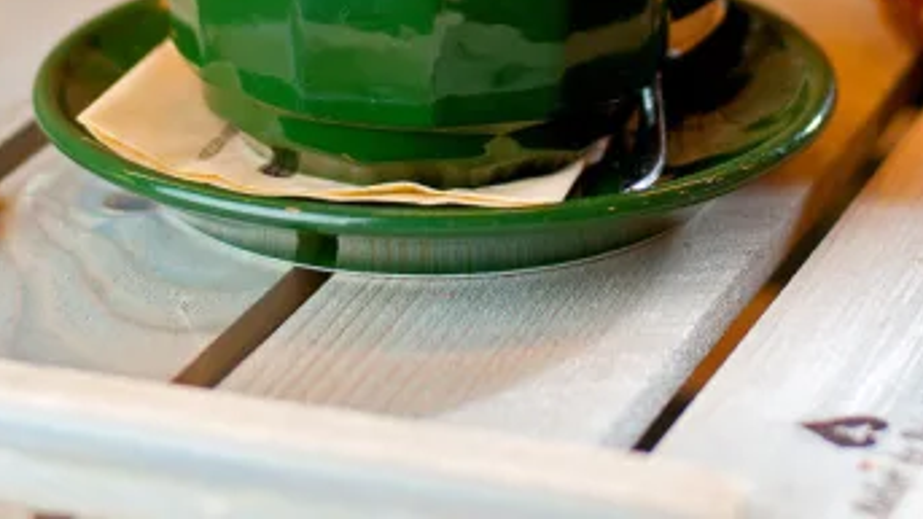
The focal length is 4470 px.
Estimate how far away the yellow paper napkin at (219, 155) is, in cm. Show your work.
Endpoints: (106, 90), (562, 202)
Actual size ≈ 9.0 cm
Apparent size = √((562 - 106)² + (202 - 90)²) = 470 px
Distance from the camera = focal length × actual size / apparent size = 4470 × 9.0 / 470 = 85.6 cm
